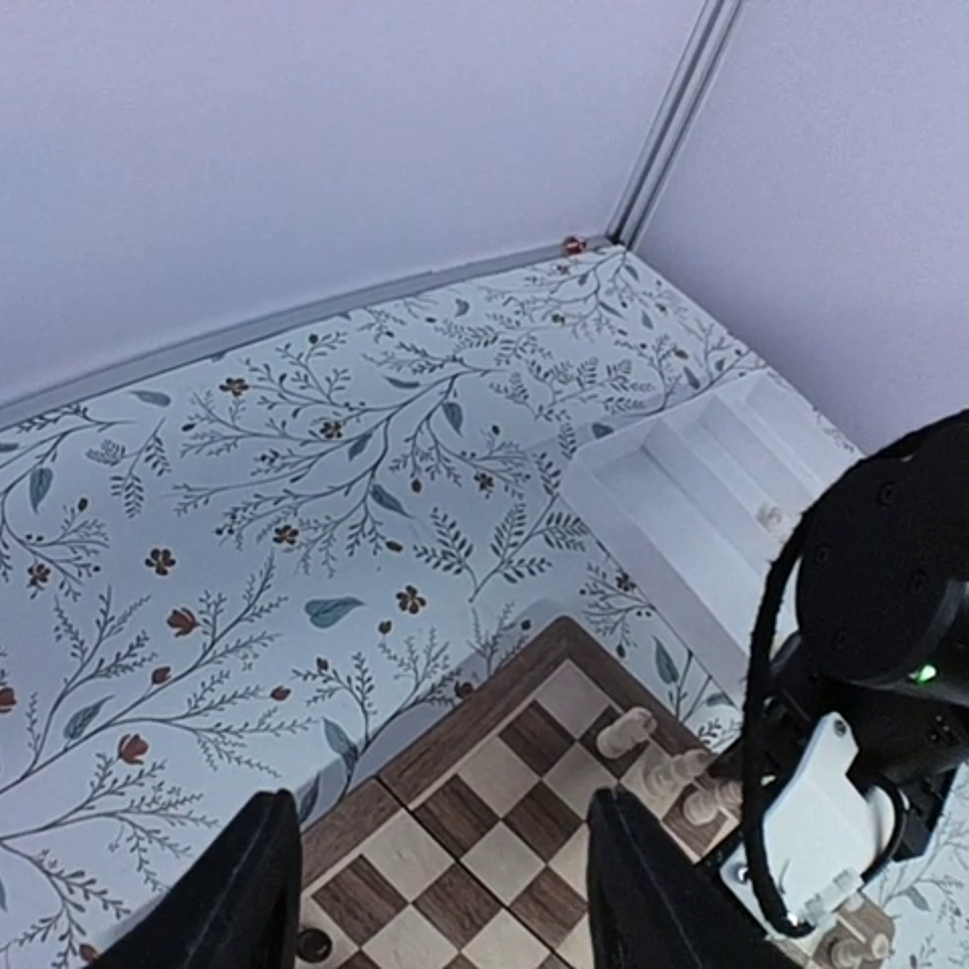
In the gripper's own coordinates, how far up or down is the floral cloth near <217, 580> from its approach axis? down 12.0 cm
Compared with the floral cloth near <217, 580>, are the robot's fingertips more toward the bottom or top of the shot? bottom
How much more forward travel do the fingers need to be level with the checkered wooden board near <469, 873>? 10.5 cm
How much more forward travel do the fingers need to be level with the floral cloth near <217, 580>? 23.8 cm
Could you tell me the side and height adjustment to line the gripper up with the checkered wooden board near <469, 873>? right 1.1 cm; down 18.7 cm
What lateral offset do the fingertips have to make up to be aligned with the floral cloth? left 12.5 cm
